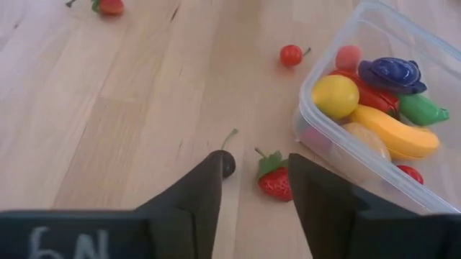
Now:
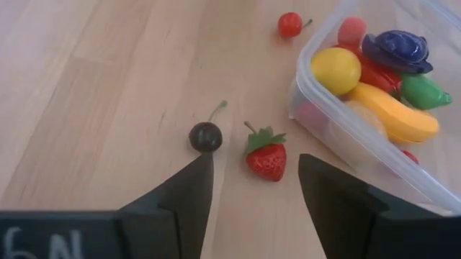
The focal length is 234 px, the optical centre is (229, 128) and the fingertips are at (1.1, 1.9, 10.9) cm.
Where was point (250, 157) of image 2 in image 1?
[262, 180]
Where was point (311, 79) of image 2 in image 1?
[312, 107]
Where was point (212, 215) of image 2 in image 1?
[230, 236]
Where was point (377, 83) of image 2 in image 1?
[375, 105]
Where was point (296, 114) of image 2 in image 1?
[302, 137]
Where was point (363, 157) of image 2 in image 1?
[367, 174]
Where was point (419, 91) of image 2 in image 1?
[416, 108]
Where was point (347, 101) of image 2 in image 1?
[348, 124]
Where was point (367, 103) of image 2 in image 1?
[367, 124]
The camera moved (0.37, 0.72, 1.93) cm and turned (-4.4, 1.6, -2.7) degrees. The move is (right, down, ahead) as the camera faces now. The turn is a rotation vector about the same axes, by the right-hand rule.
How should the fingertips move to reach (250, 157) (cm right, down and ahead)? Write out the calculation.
In image 1: (262, 180)
Lens distortion: small
Without the rotation = (262, 180) rotated by (4.4, -1.6, 2.7) degrees = (253, 163)
Shift in y = 163 - 157 = 6 px, too small to triangulate
Depth ≈ 18.2 cm
Right of the camera = (x - centre x) * depth / focal length = (250 - 229) * 18.2 / 234 = 1.6 cm
Down from the camera = (y - centre y) * depth / focal length = (157 - 128) * 18.2 / 234 = 2.3 cm
Offset = (right, down, depth) - fingertips = (1.6, 2.3, 18.2) - (1.1, 1.9, 10.9) = (0.5, 0.4, 7.3) cm
Is that point where the fingertips would close? no
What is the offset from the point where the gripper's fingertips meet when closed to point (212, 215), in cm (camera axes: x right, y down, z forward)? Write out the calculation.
In image 1: (230, 236)
Lens distortion: small
Without the rotation = (230, 236) rotated by (4.4, -1.6, 2.7) degrees = (219, 215)
Shift in x = 219 - 212 = 7 px, too small to triangulate
Depth ≈ 17.5 cm
Right of the camera = (x - centre x) * depth / focal length = (212 - 229) * 17.5 / 234 = -1.3 cm
Down from the camera = (y - centre y) * depth / focal length = (215 - 128) * 17.5 / 234 = 6.5 cm
Offset = (right, down, depth) - fingertips = (-1.3, 6.5, 17.5) - (1.1, 1.9, 10.9) = (-2.4, 4.6, 6.6) cm
Is that point where the fingertips would close? no
